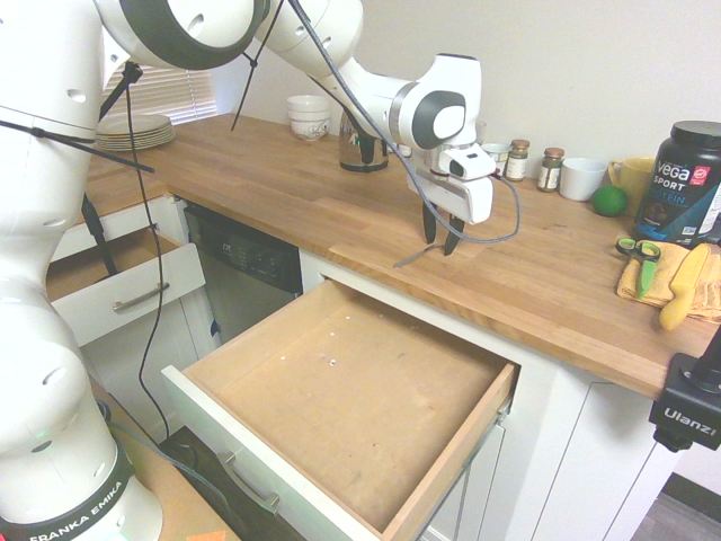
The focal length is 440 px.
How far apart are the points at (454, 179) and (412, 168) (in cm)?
13.4
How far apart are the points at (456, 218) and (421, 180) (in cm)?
10.5
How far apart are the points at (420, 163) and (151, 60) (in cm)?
52.9
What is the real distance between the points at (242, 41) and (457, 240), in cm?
55.0
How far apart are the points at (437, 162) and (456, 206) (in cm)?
8.3
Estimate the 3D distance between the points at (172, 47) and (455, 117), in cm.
42.9
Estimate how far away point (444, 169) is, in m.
0.73
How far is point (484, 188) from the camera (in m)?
0.71
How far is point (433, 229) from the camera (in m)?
0.88
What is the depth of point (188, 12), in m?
0.31
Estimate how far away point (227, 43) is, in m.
0.34
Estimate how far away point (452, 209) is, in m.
0.77
